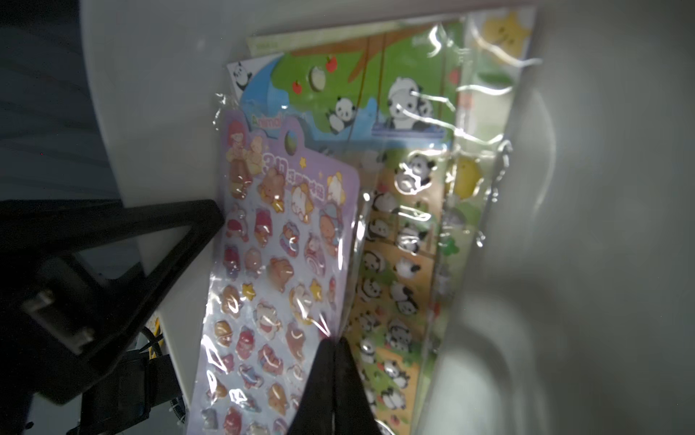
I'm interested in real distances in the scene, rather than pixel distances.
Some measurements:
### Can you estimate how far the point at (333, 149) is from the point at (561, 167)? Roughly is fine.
about 6 cm

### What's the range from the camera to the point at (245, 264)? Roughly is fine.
about 12 cm

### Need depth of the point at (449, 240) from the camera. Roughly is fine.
about 8 cm

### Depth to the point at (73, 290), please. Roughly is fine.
about 9 cm

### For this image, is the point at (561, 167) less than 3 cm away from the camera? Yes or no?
no

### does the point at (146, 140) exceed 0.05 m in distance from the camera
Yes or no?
yes

